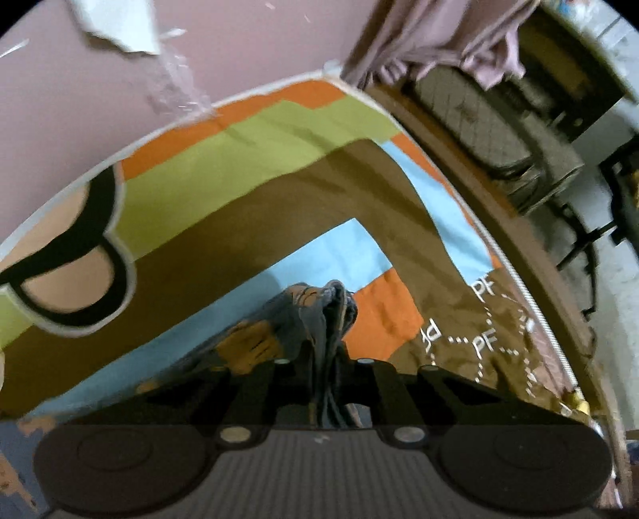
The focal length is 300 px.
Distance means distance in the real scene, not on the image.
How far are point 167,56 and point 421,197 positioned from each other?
31.3 centimetres

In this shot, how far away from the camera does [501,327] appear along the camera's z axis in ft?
0.987

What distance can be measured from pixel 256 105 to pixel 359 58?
26.0 centimetres

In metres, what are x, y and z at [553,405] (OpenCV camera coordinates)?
(0.330, 0.193, 0.298)

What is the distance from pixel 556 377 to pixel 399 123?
0.490 meters

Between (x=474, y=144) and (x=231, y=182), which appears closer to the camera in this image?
(x=231, y=182)

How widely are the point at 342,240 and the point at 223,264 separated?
113mm

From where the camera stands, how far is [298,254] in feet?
0.865

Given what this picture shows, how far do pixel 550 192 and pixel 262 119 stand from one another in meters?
0.465

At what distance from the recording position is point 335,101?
31.4 centimetres

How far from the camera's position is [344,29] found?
1.101ft

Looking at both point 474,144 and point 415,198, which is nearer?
point 415,198

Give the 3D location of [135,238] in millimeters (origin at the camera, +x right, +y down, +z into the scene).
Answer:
(-165, -29, 221)

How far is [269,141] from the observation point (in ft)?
0.935

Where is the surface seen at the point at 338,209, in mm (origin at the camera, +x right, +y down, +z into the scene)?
(13, -61, 289)

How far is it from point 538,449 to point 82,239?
313 millimetres

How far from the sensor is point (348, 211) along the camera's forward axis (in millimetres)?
293

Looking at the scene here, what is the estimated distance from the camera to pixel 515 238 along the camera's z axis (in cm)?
37.7

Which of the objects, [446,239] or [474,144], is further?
[474,144]

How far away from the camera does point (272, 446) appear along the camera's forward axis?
0.056 m

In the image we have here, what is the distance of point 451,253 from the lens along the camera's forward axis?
31.6 cm
